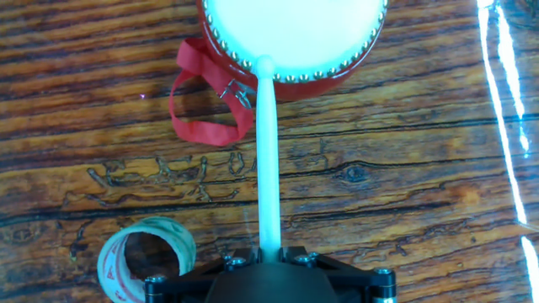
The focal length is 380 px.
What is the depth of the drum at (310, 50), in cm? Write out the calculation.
Physical size ≈ 15.1 cm
Edge pixels: (210, 50), (369, 50)
Size in the image = 369 - 210 = 159 px
Distance = focal length * physical size / size in the image = 380 * 15.1 / 159 = 36.1 cm
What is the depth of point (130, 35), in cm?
44.9
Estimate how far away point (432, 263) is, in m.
0.469
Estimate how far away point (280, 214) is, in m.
0.467
